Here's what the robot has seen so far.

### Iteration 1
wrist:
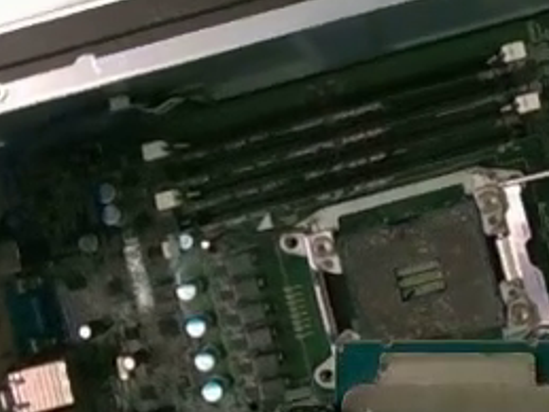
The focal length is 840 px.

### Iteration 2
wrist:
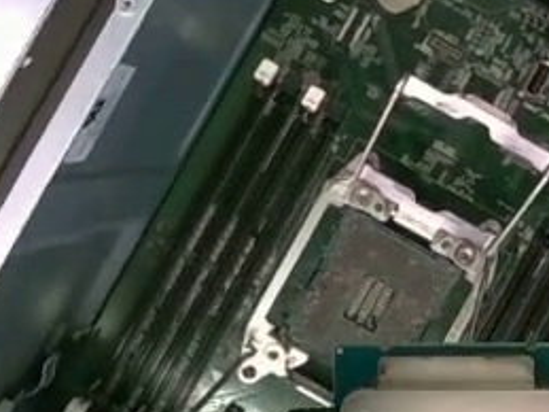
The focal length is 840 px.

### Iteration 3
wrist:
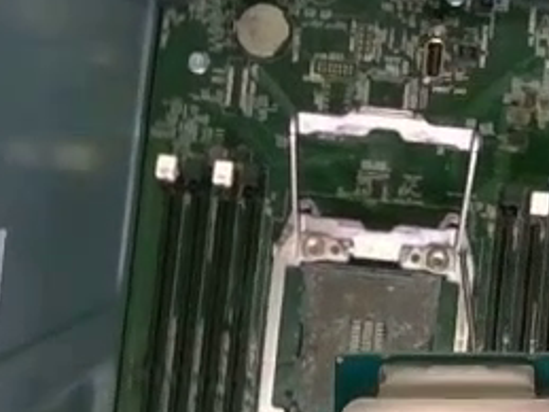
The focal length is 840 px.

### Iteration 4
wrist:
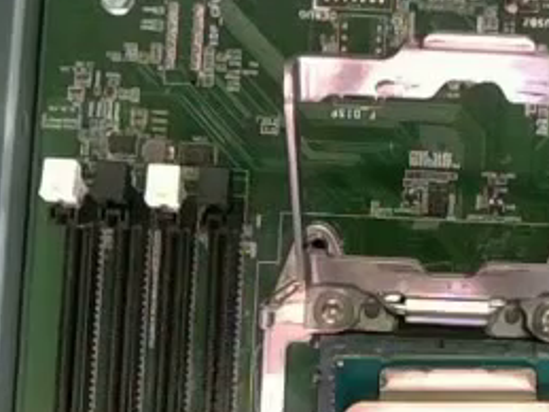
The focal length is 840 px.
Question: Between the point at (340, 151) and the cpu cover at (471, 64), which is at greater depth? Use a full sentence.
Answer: Out of the point at (340, 151) and the cpu cover at (471, 64), the one further from the camera is the point at (340, 151).

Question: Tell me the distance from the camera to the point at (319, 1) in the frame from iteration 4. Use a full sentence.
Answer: From the lens, the point at (319, 1) in the frame from iteration 4 is about 18.2 cm away.

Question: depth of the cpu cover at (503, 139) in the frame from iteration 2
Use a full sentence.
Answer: In camera coordinates, the cpu cover at (503, 139) in the frame from iteration 2 has a depth of 27.7 cm.

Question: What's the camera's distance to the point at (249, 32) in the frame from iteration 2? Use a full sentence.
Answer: The photo places the point at (249, 32) in the frame from iteration 2 at a depth of 33.0 cm.

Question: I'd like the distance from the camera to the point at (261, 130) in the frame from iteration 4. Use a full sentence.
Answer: The distance between the lens and the point at (261, 130) in the frame from iteration 4 is 18.5 cm.

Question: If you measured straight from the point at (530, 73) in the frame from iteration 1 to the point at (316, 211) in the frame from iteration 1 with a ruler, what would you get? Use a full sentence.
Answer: A straight line from the point at (530, 73) in the frame from iteration 1 to the point at (316, 211) in the frame from iteration 1 would be 10.3 cm long.

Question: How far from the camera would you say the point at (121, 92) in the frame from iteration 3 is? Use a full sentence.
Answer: The estimated depth of the point at (121, 92) in the frame from iteration 3 from the camera is 30.4 cm.

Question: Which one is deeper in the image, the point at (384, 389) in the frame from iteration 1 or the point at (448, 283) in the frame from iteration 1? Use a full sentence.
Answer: Of the two, the point at (448, 283) in the frame from iteration 1 and the point at (384, 389) in the frame from iteration 1, the farther is the point at (448, 283) in the frame from iteration 1.

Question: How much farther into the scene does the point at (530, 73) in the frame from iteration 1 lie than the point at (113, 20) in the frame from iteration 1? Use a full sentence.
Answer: The depth of the point at (530, 73) in the frame from iteration 1 minus the depth of the point at (113, 20) in the frame from iteration 1 comes out to 12.0 cm.

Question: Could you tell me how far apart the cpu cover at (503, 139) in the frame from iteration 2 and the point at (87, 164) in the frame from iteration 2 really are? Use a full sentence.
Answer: distance from the cpu cover at (503, 139) in the frame from iteration 2 to the point at (87, 164) in the frame from iteration 2 is roughly 13.2 cm

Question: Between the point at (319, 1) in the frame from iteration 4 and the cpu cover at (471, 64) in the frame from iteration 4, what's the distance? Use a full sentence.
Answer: The direct distance between the point at (319, 1) in the frame from iteration 4 and the cpu cover at (471, 64) in the frame from iteration 4 works out to 6.2 cm.

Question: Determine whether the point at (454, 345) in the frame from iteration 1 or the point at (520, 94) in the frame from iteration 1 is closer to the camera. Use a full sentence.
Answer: Of the point at (454, 345) in the frame from iteration 1 and the point at (520, 94) in the frame from iteration 1, the one in front from the camera's view is the point at (454, 345) in the frame from iteration 1.

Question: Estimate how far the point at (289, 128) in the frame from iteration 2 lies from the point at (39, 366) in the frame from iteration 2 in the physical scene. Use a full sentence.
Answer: The real-world distance between the point at (39, 366) in the frame from iteration 2 and the point at (289, 128) in the frame from iteration 2 is approximately 12.6 cm.

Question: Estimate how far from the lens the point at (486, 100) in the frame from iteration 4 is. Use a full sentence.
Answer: The scene depth at the point at (486, 100) in the frame from iteration 4 is 17.8 cm.

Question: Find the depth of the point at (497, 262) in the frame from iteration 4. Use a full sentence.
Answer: In camera coordinates, the point at (497, 262) in the frame from iteration 4 has a depth of 17.9 cm.

